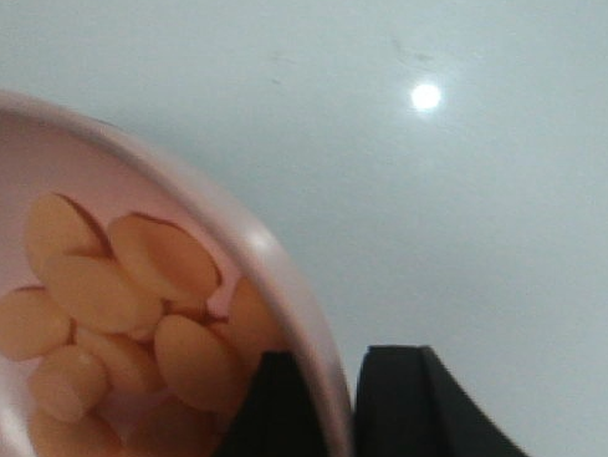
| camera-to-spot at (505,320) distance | 30.1cm |
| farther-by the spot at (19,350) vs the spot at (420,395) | 5.8cm |
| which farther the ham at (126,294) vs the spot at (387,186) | the spot at (387,186) |
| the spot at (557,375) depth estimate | 28.6cm |
